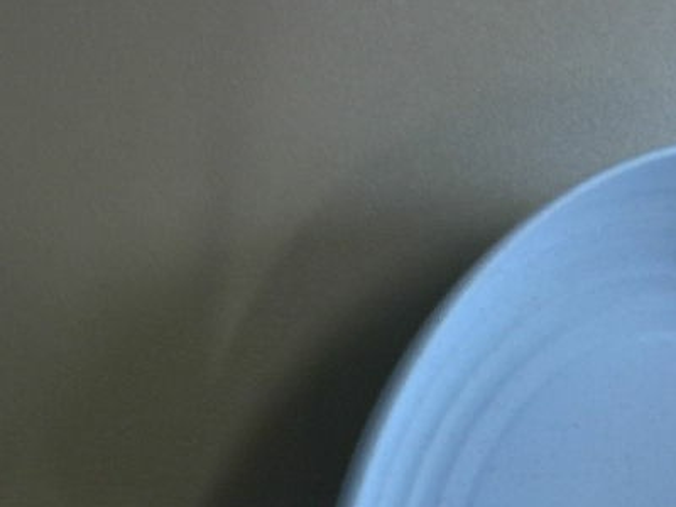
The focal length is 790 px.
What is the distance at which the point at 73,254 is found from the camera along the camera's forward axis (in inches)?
6.10

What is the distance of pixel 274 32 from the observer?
17.5 centimetres

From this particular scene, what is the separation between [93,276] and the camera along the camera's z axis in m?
0.156

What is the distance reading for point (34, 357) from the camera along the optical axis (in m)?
0.151

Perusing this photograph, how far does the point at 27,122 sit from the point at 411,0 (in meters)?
0.094

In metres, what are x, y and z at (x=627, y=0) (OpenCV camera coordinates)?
(0.076, -0.067, 0.217)

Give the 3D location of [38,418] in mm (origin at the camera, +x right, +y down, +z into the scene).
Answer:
(-59, 33, 151)

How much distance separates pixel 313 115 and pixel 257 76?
1.5 cm

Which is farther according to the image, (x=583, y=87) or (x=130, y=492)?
(x=583, y=87)

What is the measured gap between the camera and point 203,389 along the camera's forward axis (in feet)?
0.542

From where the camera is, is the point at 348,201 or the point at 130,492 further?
the point at 348,201

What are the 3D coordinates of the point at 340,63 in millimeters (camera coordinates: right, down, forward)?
(0, -43, 182)

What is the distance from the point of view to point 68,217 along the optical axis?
155 millimetres

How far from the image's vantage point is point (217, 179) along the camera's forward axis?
0.552 ft

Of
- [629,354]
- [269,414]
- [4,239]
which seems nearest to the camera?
[4,239]

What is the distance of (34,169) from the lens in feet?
0.500

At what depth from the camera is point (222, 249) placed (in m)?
0.168

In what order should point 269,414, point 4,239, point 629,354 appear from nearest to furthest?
point 4,239 → point 269,414 → point 629,354

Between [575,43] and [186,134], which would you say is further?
[575,43]

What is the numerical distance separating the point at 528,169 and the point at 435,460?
3.04 inches

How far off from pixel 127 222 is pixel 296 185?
0.128 ft
